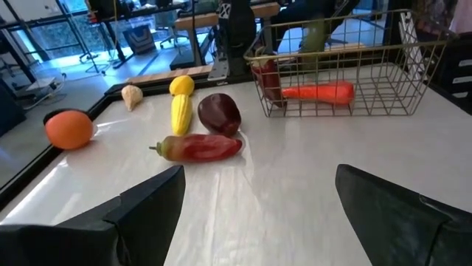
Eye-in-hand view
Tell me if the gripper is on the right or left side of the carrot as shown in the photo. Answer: left
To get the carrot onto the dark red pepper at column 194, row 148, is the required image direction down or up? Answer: down
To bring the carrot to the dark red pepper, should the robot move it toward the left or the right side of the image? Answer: left
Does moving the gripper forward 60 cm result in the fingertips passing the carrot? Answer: yes
